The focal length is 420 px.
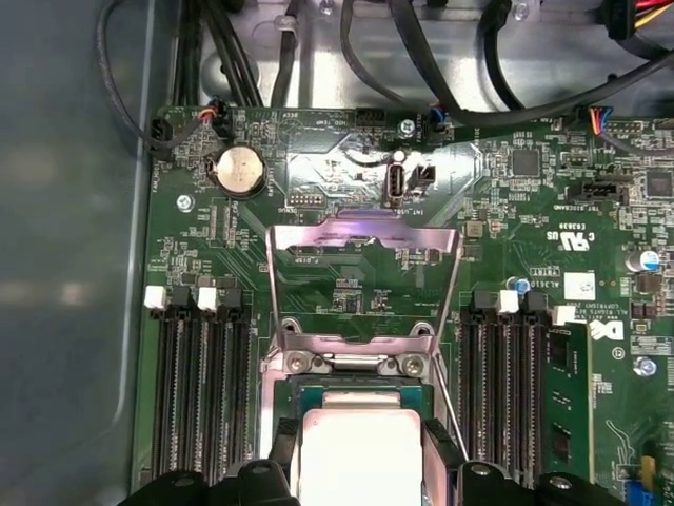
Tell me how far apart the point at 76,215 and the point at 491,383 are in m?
0.165

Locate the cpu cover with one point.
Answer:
(363, 240)

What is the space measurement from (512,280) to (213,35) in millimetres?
178

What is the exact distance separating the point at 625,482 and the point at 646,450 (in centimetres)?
1.6

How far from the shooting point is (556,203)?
0.178m

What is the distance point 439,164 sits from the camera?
0.180 m

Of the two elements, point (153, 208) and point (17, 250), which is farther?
point (153, 208)

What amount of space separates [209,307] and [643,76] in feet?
0.635

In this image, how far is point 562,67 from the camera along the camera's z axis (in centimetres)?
19.7

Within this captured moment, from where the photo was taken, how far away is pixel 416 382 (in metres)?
0.155

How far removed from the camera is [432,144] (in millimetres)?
181

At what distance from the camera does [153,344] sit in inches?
6.74

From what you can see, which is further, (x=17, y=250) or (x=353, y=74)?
(x=353, y=74)

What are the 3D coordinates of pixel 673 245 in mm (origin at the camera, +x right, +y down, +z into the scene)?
(144, -5, 176)

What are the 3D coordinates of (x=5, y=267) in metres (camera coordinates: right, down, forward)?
(-0.085, 0.002, 0.106)

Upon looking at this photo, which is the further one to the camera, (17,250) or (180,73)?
(180,73)

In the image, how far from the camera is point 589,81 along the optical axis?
0.197 metres

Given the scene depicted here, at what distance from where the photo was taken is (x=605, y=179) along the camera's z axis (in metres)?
0.177
